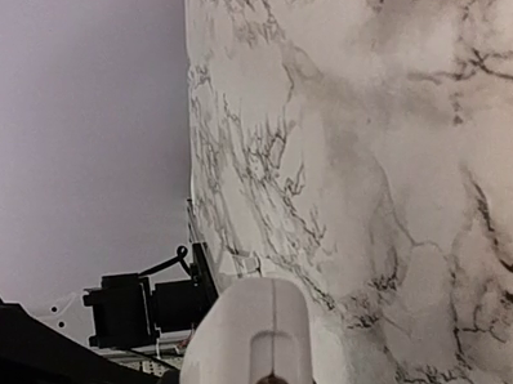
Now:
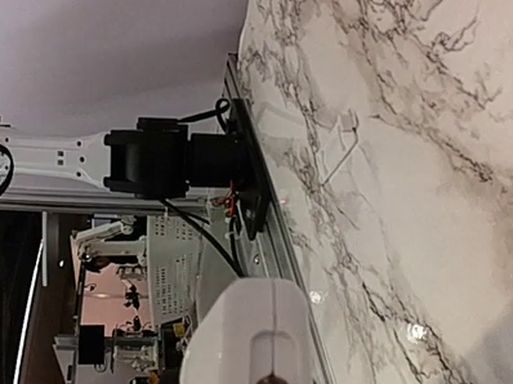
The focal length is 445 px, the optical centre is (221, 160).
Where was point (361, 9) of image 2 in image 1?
[246, 159]
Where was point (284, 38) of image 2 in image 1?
[213, 186]
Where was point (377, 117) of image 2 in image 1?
[268, 258]
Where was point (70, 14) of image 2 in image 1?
[35, 184]
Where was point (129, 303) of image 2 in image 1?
out of view
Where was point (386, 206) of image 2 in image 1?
hidden
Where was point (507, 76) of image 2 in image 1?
[326, 214]
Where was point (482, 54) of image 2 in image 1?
[311, 195]
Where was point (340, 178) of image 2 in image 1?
hidden
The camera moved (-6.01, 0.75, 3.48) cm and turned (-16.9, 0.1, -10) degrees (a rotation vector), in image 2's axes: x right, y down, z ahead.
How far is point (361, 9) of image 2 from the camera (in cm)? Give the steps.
In image 1: (246, 159)
Lens distortion: too large to triangulate
Depth by eye ≈ 24.5 cm
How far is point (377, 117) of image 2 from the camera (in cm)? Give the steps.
In image 1: (268, 258)
Lens distortion: too large to triangulate
Depth by eye ≈ 22.8 cm
